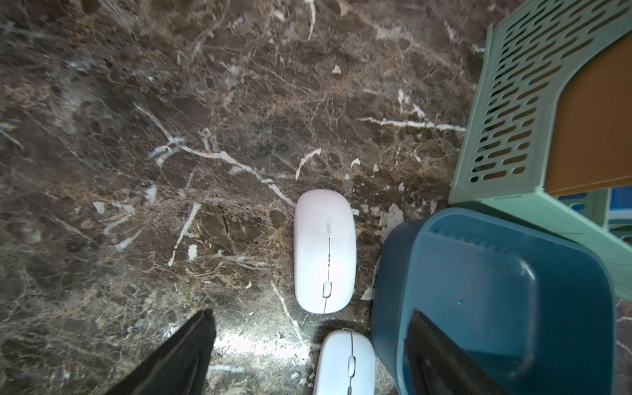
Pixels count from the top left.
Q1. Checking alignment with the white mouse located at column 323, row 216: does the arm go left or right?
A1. right

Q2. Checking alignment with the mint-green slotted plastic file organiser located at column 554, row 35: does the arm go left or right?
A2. right

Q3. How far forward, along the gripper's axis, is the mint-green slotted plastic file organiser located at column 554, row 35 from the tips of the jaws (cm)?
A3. 21.1 cm

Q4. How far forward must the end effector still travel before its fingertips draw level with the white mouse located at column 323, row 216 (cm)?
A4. 11.3 cm

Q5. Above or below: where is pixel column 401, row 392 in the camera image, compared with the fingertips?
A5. below

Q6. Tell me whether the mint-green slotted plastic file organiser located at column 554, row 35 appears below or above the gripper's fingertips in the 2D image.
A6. above

